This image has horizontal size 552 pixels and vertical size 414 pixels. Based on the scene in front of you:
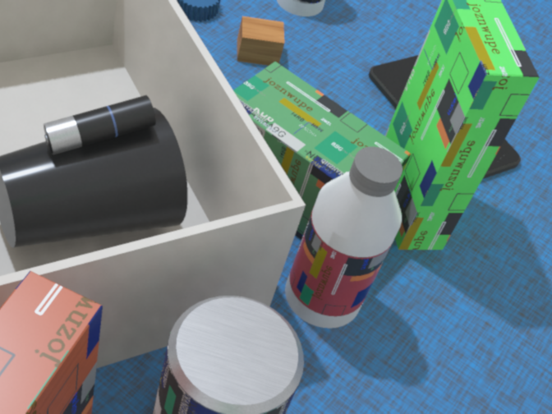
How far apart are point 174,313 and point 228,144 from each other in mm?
121

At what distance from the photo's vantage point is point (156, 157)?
1.949 feet

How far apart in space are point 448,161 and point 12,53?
14.39 inches

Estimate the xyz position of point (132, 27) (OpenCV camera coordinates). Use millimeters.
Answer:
(-116, -145, 722)

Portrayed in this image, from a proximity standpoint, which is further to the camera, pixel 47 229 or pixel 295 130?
pixel 295 130

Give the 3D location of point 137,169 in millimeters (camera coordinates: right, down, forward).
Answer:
(-91, -25, 589)

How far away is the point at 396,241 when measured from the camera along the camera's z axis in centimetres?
69.8

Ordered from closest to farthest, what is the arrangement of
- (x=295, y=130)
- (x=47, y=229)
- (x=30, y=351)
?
(x=30, y=351) < (x=47, y=229) < (x=295, y=130)

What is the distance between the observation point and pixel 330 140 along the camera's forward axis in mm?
646

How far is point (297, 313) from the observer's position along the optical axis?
635mm

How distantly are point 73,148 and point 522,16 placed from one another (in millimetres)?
551

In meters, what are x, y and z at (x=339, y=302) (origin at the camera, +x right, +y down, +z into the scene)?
(0.043, 0.065, 0.611)

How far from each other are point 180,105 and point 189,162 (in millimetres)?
43

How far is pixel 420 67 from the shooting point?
2.159 feet

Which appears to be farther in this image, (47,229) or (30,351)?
(47,229)

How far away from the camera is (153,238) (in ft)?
1.647

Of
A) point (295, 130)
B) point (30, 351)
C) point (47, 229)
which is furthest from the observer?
point (295, 130)

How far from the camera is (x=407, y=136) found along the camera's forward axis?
67.9 centimetres

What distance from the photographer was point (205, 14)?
82.2 cm

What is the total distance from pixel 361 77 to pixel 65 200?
345 millimetres

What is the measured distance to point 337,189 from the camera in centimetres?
56.5

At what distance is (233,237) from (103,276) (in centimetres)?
8.1
